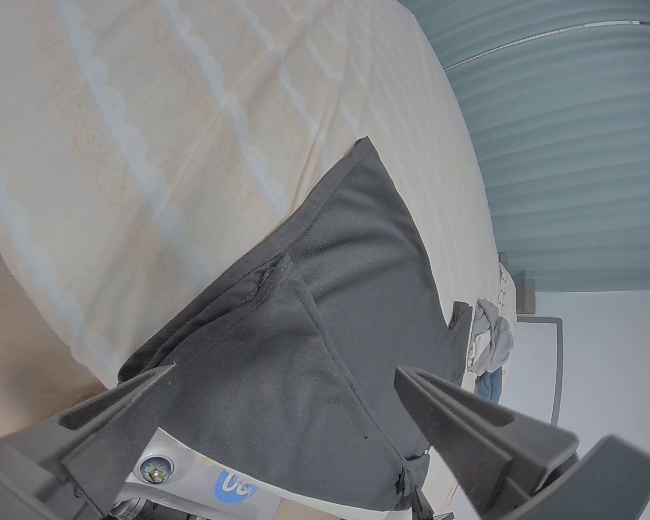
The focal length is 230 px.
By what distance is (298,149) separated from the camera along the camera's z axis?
184 mm

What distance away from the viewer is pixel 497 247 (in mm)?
1625

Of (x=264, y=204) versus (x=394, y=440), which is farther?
(x=394, y=440)

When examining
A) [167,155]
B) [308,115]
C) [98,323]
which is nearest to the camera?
[98,323]

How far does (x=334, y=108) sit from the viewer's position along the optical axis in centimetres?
22.2

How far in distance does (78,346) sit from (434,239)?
465 mm

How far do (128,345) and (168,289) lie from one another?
0.04m

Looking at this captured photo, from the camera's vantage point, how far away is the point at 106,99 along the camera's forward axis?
80 millimetres

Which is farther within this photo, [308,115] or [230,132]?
[308,115]

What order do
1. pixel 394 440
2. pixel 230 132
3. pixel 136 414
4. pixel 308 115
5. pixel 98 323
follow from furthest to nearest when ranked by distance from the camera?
pixel 394 440, pixel 308 115, pixel 230 132, pixel 98 323, pixel 136 414

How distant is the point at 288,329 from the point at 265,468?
11.8cm

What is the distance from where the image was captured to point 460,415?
0.06 metres

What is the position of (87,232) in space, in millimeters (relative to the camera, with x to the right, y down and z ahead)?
(-117, -14, 80)

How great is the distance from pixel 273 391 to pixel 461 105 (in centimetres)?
166.3

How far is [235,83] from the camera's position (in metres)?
0.14

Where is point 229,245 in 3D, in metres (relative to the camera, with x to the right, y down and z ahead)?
(-0.059, -0.009, 0.139)

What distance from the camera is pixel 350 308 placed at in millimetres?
214

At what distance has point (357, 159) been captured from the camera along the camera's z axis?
23.1 centimetres

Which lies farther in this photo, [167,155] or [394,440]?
[394,440]

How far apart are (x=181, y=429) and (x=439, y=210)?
49.6 cm

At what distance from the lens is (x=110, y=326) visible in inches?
3.45

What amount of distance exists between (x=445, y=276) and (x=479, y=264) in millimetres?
444

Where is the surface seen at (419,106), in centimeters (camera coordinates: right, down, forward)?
(21.5, -32.6, 44.4)
